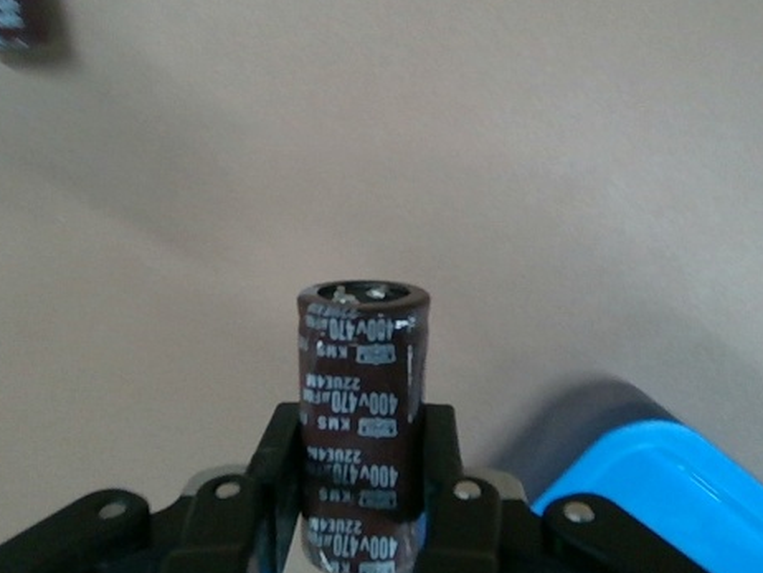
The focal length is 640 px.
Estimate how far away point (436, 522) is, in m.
0.11
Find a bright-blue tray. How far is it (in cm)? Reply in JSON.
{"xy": [727, 520], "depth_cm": 34.7}
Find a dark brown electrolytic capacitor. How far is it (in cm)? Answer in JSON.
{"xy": [359, 388], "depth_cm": 13.0}
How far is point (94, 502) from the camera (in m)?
0.11
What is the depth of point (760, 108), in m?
0.29
